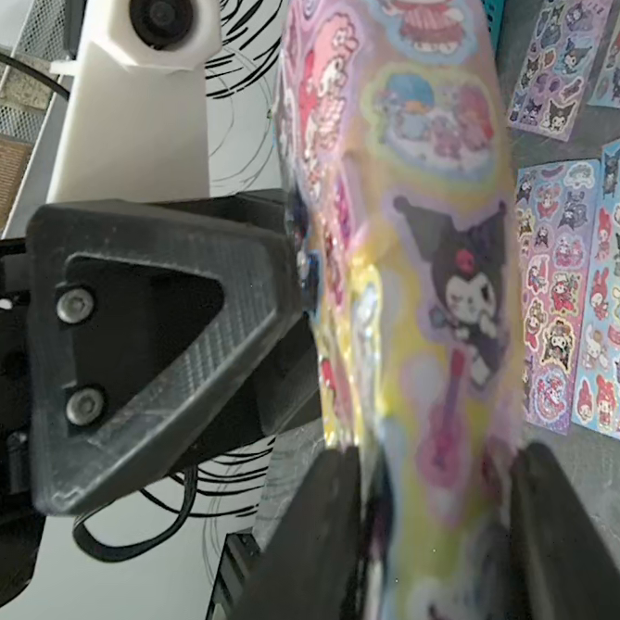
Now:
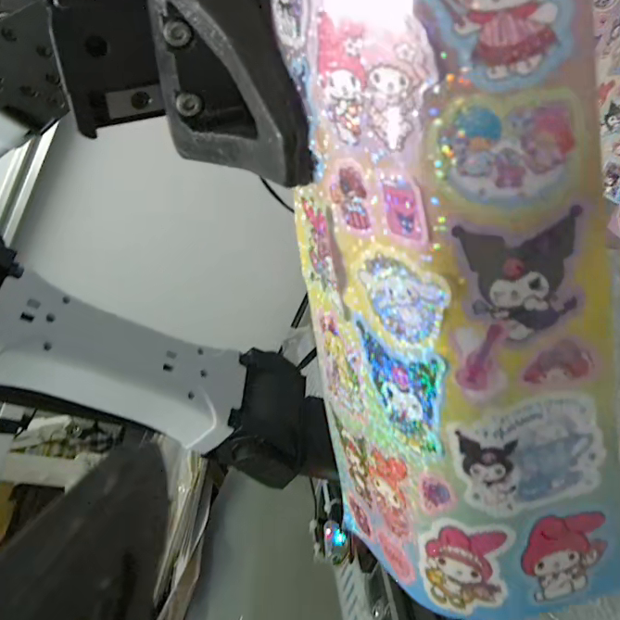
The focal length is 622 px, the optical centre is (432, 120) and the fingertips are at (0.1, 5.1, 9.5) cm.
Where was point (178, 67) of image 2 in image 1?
[76, 351]
